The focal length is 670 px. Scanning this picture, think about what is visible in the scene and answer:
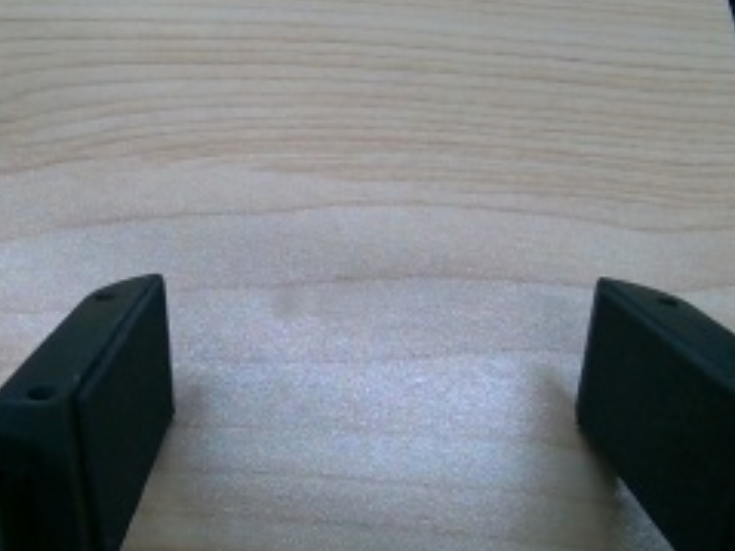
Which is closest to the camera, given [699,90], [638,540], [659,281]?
[638,540]

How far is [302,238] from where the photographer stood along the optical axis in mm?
122

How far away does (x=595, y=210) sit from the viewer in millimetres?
130

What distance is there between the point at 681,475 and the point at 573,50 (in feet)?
0.344

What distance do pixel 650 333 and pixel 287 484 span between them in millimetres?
55

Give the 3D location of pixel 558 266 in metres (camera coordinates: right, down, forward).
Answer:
(0.034, -0.002, 0.123)

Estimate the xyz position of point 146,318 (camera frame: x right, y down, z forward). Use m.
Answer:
(-0.028, 0.005, 0.082)

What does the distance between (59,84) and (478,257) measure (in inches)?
3.66

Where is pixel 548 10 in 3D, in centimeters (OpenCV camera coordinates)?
(4.1, -6.0, 15.7)

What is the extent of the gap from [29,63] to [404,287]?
3.72 inches

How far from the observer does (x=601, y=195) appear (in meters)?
0.132

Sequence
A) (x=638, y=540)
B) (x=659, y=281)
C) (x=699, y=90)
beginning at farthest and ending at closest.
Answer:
(x=699, y=90) → (x=659, y=281) → (x=638, y=540)

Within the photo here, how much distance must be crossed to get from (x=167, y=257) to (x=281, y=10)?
0.223 ft

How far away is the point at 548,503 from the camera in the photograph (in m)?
0.102

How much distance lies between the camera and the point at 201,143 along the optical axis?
13.2cm

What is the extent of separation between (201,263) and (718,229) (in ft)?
0.315

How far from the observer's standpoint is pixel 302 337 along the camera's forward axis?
113mm

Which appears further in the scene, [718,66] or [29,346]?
[718,66]

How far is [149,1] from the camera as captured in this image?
151mm

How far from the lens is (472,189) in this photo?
13.1 cm

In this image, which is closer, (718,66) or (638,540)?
(638,540)

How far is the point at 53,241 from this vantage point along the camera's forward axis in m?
0.118
